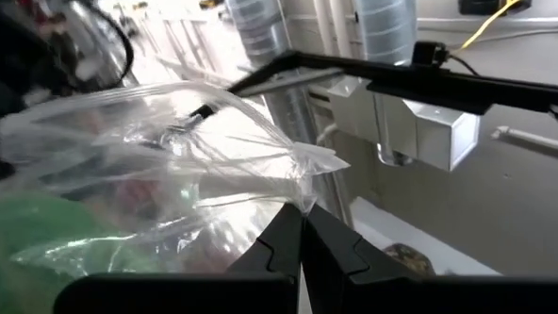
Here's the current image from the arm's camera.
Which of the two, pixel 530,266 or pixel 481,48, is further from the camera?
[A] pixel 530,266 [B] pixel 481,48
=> [A] pixel 530,266
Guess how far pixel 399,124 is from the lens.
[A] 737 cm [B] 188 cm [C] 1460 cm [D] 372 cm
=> [B] 188 cm
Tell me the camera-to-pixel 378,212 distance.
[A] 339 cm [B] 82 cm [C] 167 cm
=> [A] 339 cm
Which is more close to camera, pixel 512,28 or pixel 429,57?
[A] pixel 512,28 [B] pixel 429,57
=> [B] pixel 429,57
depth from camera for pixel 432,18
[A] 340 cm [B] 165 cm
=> [B] 165 cm
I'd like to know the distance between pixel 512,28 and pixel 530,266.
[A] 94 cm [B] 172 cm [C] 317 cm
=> [B] 172 cm
